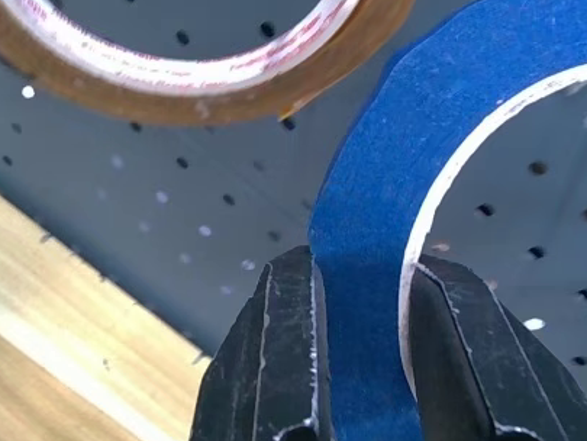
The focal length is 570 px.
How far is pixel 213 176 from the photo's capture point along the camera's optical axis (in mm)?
253

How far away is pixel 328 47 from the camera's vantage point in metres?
0.159

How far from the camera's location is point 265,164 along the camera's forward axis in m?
0.237

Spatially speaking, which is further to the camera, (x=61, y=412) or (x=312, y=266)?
(x=61, y=412)

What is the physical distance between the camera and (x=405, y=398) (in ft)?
0.323

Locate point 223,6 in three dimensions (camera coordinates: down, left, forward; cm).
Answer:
(-7.4, 2.4, 19.6)

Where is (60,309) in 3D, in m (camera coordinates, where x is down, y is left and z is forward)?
(0.049, 0.128, 0.318)

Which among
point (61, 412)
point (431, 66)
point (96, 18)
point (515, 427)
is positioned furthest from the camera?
point (61, 412)

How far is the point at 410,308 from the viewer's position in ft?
0.313

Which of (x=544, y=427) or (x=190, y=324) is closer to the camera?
(x=544, y=427)

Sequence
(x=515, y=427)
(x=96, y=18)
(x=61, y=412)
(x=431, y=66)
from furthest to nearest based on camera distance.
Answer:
1. (x=61, y=412)
2. (x=96, y=18)
3. (x=431, y=66)
4. (x=515, y=427)

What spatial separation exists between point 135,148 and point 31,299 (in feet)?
0.401

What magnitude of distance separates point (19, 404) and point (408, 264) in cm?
27.9

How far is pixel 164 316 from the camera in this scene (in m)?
0.327

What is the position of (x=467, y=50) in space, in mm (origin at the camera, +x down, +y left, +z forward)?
(-28, -29, 93)

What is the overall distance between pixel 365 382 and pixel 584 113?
12.6 cm

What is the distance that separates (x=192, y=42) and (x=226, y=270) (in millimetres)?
121

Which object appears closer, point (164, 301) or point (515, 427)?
point (515, 427)

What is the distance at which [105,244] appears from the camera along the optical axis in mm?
315

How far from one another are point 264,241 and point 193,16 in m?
0.107

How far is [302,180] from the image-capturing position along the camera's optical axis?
0.766ft

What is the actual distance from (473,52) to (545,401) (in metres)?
0.057

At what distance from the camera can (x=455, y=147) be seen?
0.311ft
